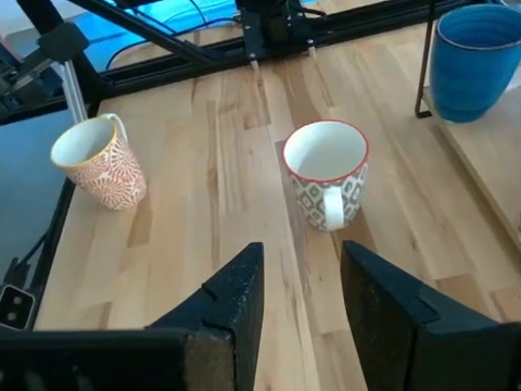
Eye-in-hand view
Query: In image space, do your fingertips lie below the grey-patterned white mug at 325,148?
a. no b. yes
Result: b
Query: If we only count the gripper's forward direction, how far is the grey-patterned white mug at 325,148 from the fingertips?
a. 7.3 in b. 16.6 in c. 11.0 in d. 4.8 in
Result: c
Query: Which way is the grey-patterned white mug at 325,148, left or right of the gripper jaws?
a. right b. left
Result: a
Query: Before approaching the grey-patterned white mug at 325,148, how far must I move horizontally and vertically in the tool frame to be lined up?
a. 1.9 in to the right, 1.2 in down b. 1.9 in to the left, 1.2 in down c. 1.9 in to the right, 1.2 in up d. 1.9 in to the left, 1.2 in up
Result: a
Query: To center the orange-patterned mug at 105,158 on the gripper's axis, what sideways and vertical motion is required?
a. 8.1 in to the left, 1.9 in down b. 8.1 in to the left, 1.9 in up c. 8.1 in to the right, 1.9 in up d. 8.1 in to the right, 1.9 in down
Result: a
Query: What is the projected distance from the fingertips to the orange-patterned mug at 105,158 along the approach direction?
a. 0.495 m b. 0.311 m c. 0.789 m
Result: b
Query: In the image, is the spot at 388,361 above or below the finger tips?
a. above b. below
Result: b
